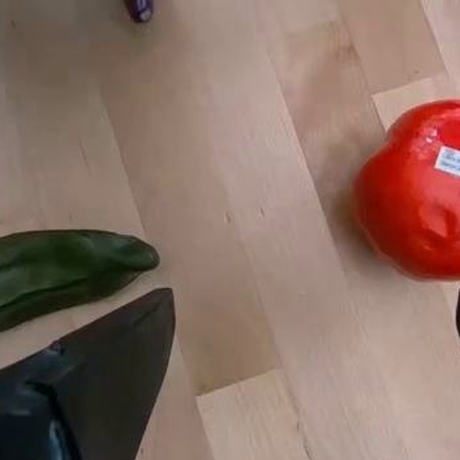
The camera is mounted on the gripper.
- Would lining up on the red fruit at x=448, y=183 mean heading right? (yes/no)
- Yes.
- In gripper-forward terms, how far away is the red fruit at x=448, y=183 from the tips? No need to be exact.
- 3 inches.
